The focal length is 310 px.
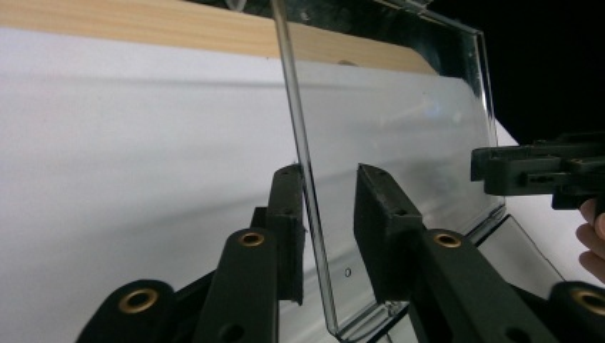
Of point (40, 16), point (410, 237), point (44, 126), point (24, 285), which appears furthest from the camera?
point (40, 16)

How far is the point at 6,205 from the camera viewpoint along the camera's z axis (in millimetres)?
115

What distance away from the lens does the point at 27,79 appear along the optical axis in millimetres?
147

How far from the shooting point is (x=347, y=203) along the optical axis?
136mm

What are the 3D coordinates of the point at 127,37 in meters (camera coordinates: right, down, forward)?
(-0.128, -0.098, 0.225)

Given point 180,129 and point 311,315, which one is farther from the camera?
point 180,129

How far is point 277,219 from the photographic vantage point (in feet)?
0.252

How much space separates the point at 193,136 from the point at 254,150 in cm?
3.7

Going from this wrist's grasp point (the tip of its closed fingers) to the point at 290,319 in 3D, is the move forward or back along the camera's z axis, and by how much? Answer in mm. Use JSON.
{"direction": "forward", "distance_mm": 30}

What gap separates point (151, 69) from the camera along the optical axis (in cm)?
19.0

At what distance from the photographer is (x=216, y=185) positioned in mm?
165

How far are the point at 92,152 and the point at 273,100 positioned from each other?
12.5 cm

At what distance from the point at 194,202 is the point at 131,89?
3.06 inches

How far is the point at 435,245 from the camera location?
6.7 cm

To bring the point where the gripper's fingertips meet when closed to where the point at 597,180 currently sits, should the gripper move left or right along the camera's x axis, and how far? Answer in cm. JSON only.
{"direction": "right", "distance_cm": 15.7}

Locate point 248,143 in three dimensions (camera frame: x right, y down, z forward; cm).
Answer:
(-3.4, -1.8, 19.4)

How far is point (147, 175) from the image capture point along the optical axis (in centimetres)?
14.9

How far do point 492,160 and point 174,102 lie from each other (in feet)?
0.657

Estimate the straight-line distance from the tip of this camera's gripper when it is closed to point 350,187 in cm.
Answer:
3.0

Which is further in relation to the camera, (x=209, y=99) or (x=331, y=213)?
(x=209, y=99)

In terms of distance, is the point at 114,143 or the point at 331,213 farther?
the point at 114,143

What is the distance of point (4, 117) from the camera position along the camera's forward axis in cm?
13.2

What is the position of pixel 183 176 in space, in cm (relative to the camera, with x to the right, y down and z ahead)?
(-6.1, 0.2, 15.9)

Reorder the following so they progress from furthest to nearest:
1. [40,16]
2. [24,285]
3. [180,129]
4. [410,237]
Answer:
[40,16] > [180,129] > [24,285] > [410,237]

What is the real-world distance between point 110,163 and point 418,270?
14.0 centimetres

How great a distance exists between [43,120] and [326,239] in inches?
5.42

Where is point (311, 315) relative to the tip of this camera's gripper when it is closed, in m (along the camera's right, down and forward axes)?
(-0.005, 0.061, 0.035)
